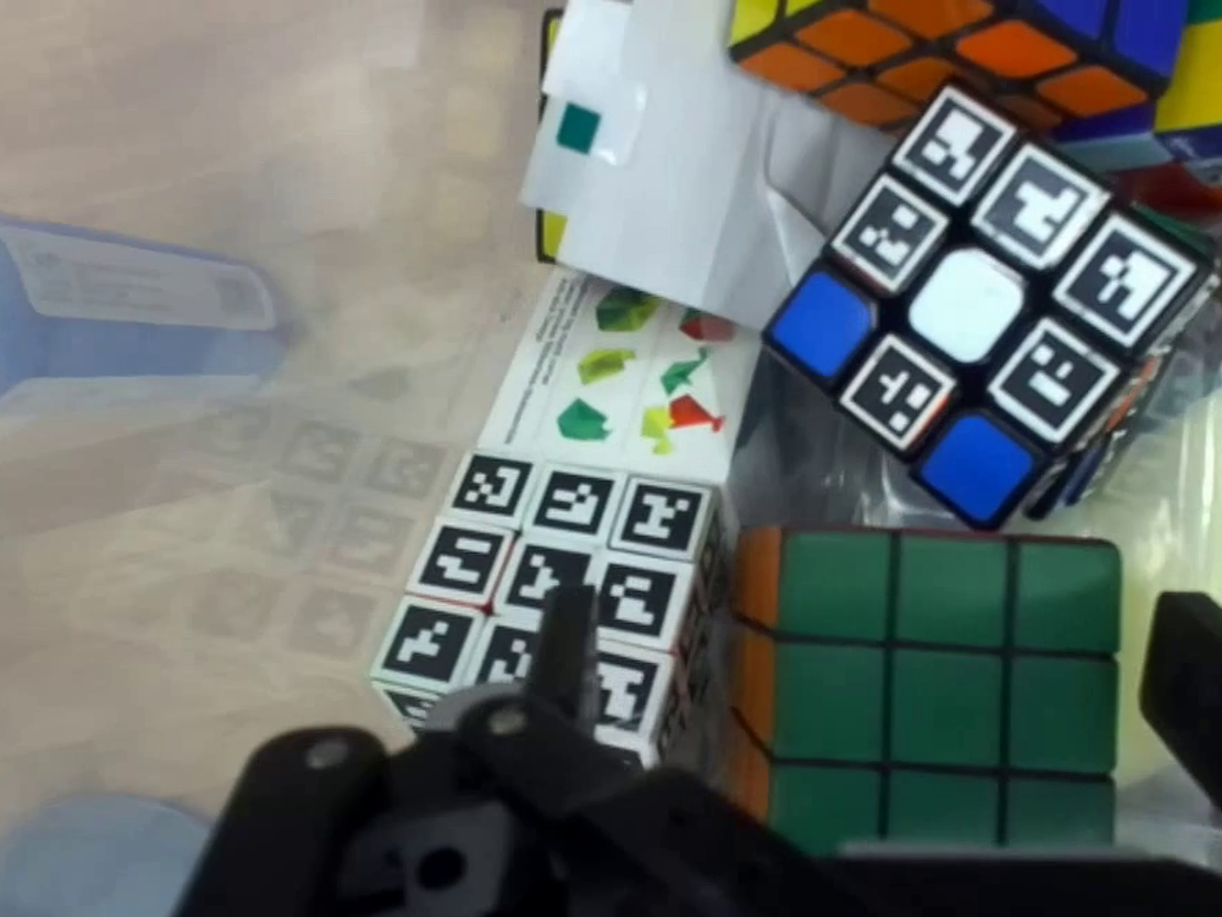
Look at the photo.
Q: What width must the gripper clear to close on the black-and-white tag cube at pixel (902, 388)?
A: roughly 0.016m
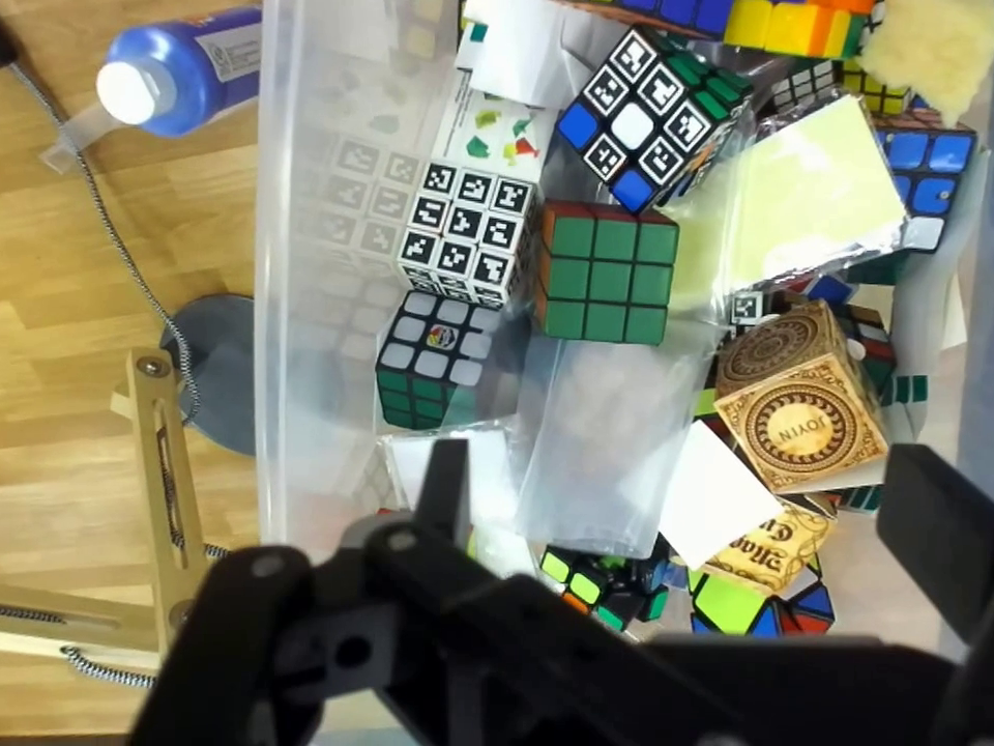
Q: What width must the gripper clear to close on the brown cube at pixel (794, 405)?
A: roughly 0.061m
